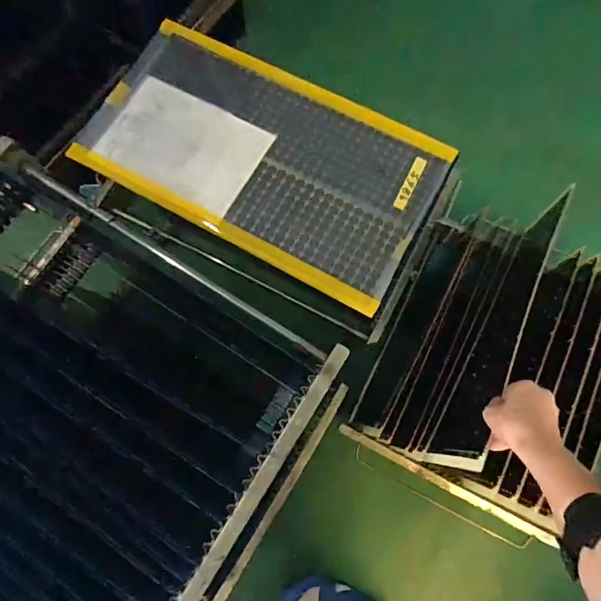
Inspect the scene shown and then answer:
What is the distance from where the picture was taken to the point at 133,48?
41.02 inches

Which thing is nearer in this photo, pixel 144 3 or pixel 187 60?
pixel 187 60

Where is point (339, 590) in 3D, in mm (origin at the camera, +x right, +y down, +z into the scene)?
(86, 632, 926)

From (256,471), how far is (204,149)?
2.082ft

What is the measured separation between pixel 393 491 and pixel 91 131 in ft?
3.465

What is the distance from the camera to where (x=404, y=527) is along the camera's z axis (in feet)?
3.361

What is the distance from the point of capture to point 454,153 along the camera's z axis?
2.654 feet

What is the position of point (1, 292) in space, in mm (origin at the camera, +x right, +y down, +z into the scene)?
(-434, -12, 618)

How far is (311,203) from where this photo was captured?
2.570 feet

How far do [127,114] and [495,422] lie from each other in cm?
87.1

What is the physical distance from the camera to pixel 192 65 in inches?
35.54

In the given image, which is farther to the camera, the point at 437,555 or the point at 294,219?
the point at 437,555

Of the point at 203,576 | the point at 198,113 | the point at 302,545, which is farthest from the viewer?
the point at 302,545

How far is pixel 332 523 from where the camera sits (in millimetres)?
1069

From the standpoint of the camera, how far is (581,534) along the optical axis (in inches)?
13.89

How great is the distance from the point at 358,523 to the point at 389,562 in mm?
109

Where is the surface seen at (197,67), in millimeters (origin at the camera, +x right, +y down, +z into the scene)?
(-219, -496, 903)

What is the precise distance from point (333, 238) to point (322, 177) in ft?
0.448

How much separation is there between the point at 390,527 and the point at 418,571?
0.110 meters

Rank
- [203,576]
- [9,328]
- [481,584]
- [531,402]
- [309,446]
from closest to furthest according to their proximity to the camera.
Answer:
[203,576] < [531,402] < [9,328] < [309,446] < [481,584]

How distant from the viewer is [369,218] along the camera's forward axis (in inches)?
30.57

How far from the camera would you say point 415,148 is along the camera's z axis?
2.676 feet

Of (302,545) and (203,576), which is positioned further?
(302,545)
